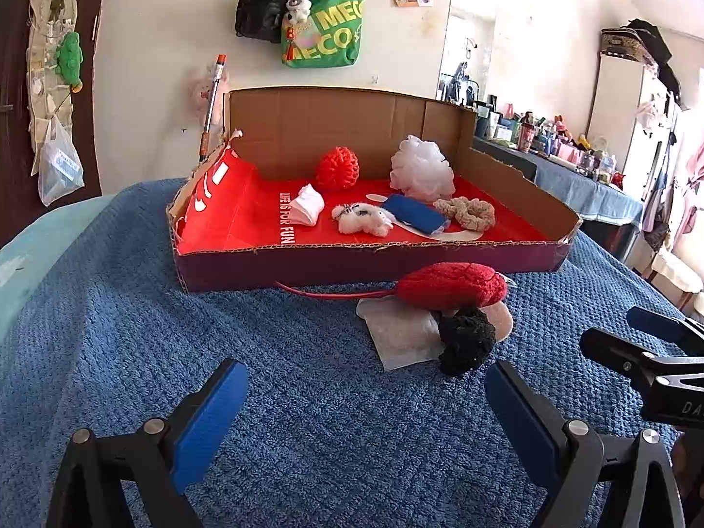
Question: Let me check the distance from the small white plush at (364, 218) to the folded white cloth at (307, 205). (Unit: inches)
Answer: 2.3

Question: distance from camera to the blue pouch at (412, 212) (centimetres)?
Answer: 31.9

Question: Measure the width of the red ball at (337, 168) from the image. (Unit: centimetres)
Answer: 5.2

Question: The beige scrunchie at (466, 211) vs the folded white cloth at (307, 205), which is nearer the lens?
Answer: folded white cloth

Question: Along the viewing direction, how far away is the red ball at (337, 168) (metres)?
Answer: 0.343

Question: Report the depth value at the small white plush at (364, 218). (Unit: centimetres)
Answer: 28.0

